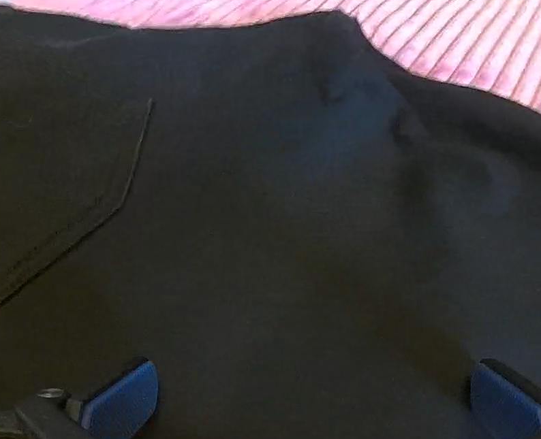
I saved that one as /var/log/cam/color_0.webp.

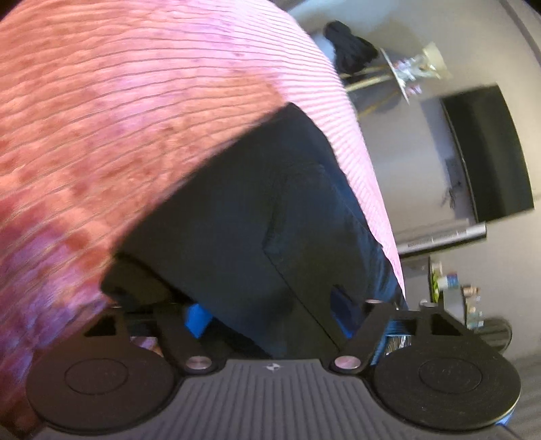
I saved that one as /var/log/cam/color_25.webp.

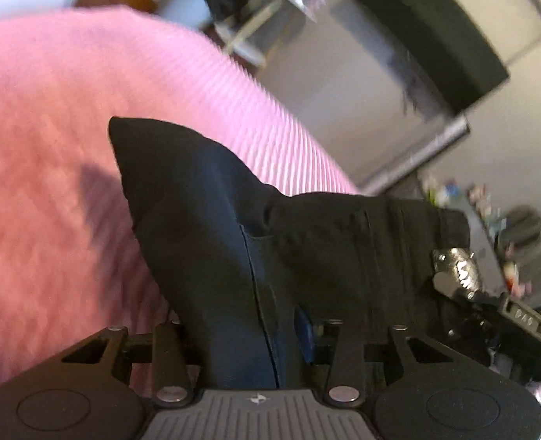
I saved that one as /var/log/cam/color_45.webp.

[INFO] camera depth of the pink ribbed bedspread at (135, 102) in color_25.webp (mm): 140
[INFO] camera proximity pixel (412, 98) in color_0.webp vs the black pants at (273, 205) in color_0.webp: black pants at (273, 205) in color_0.webp
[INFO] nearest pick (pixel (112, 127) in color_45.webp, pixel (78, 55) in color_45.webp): pixel (112, 127) in color_45.webp
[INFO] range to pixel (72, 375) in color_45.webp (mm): 55
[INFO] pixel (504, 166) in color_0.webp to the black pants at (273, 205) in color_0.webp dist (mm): 107
